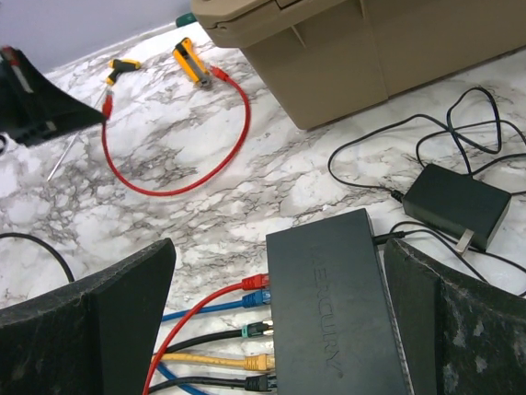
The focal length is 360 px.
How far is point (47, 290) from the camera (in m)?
0.484
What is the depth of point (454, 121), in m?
0.356
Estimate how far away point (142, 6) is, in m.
0.667
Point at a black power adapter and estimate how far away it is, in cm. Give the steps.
Location: (447, 200)
Endpoints: (414, 182), (499, 223)
Size in the image = √((499 − 414)² + (223 − 182)²) = 94 px
Actual size ≈ 7.2 cm
Distance from the camera = focal length × actual size / size in the image = 360 × 7.2 / 94 = 27.6 cm
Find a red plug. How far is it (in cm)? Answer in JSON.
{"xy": [258, 281], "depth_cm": 34.2}
